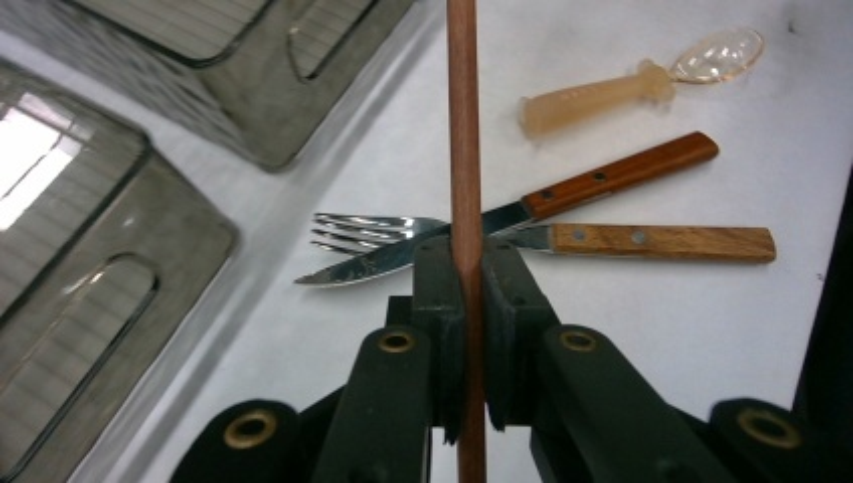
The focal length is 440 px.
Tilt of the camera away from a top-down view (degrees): 21
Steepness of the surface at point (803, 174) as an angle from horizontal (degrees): 0
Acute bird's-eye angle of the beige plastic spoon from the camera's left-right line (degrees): 25
